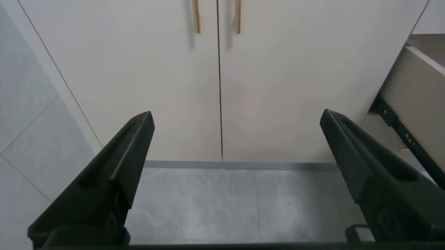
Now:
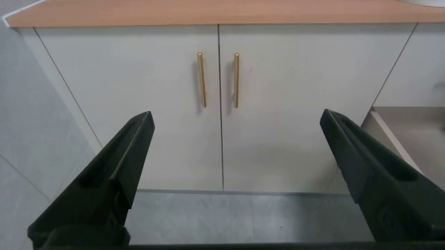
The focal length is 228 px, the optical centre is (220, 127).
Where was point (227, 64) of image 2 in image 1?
out of view
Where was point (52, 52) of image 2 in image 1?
out of view
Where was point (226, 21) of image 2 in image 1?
out of view
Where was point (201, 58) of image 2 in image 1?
out of view
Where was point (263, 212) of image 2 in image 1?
[269, 187]
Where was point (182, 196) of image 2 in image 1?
[175, 170]
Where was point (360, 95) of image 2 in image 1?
[394, 19]
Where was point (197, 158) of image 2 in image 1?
[191, 115]
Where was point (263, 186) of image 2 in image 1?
[269, 155]
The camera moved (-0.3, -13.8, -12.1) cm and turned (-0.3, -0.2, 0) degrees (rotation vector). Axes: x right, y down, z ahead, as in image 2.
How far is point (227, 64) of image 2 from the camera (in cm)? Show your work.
Same point in image 1: out of view, so can't triangulate
Estimated depth ≈ 51.6 cm
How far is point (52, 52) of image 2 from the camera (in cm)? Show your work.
Same point in image 1: out of view, so can't triangulate
Estimated depth ≈ 50.5 cm
